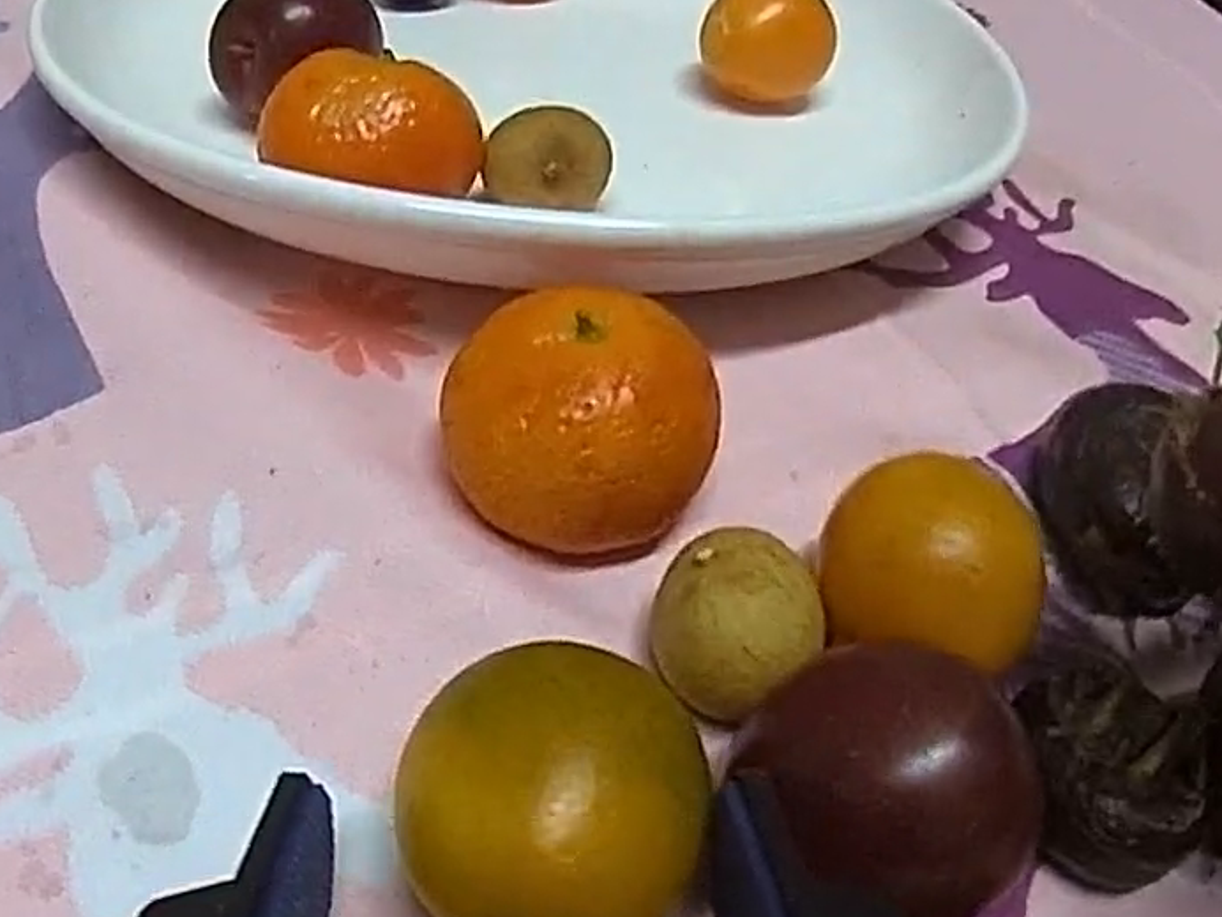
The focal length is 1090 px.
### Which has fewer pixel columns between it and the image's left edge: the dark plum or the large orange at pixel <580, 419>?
the large orange

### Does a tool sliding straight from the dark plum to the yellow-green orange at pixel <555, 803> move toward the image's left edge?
yes

